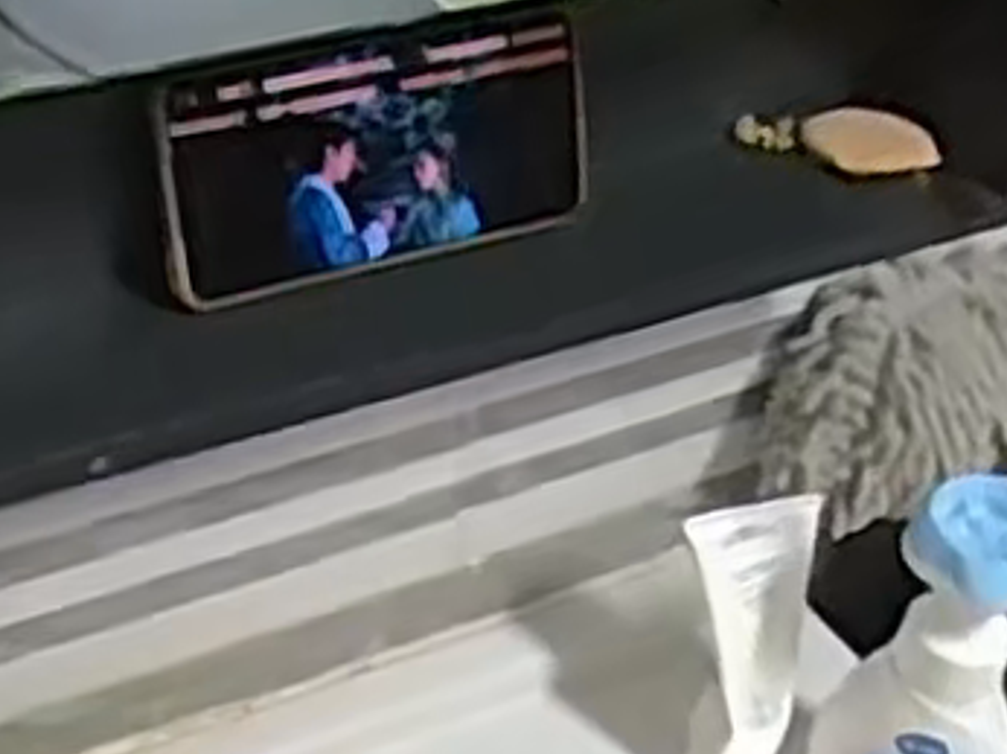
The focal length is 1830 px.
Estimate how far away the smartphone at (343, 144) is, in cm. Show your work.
Opposite edges: (161, 203), (581, 98)
True size across the view ≈ 15.1 cm
Size in the image = √((581 - 161)² + (203 - 98)²) = 433 px
Distance from the camera = focal length × true size / size in the image = 1830 × 15.1 / 433 = 63.8 cm
